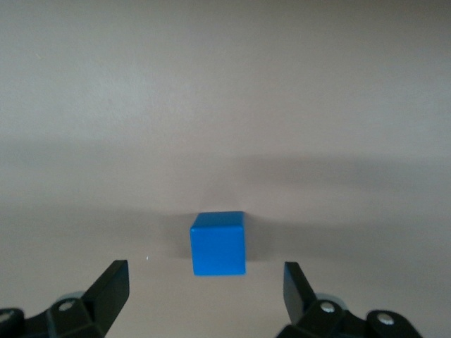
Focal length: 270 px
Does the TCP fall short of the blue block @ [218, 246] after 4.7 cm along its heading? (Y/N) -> Y
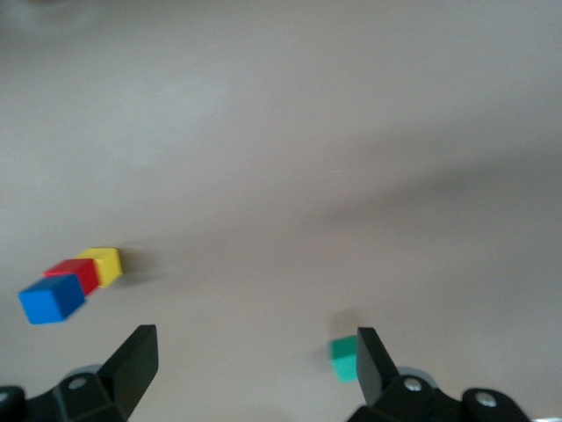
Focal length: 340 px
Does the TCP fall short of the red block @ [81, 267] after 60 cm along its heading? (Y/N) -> N
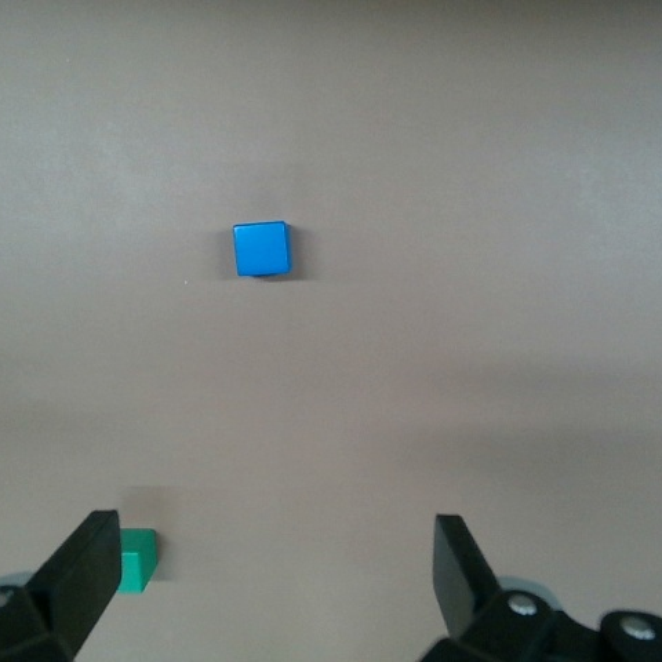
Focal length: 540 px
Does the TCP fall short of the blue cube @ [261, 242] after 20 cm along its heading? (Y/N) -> Y
